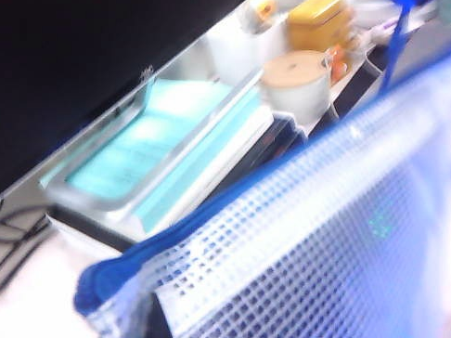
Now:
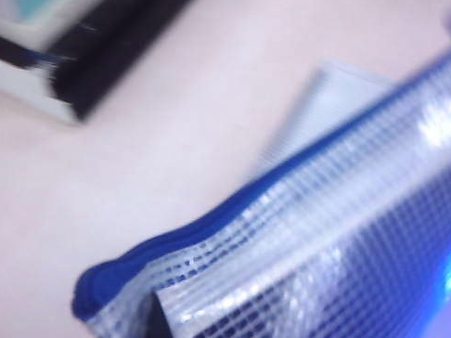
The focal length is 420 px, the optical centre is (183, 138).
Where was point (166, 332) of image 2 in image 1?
on the gripper
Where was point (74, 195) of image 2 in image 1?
out of view
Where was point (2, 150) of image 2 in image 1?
hidden
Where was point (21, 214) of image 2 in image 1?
out of view
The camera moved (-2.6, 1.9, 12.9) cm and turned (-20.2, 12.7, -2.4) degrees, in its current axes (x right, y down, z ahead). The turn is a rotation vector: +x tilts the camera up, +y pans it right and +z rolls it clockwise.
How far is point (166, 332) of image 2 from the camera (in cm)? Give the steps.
In image 1: it moves with the camera, so can't triangulate
Depth by eye ≈ 8.1 cm
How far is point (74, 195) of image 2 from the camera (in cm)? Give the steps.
In image 1: out of view, so can't triangulate
Depth by eye ≈ 28.9 cm
